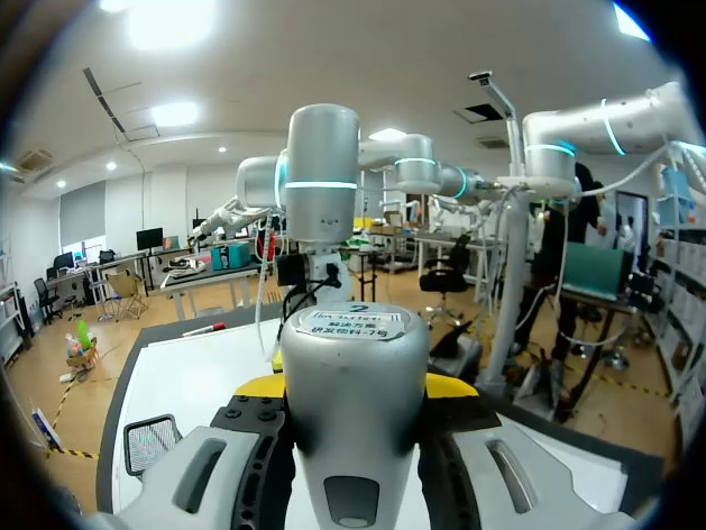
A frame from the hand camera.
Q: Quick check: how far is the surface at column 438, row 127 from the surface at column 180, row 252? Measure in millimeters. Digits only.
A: 5162
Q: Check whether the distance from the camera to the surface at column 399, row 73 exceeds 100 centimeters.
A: yes
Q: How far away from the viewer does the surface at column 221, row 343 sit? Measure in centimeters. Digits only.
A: 52.7
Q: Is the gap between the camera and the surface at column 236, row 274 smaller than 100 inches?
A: yes
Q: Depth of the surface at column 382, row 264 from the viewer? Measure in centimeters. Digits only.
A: 459.3
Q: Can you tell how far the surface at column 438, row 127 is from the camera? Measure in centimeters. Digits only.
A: 328.9
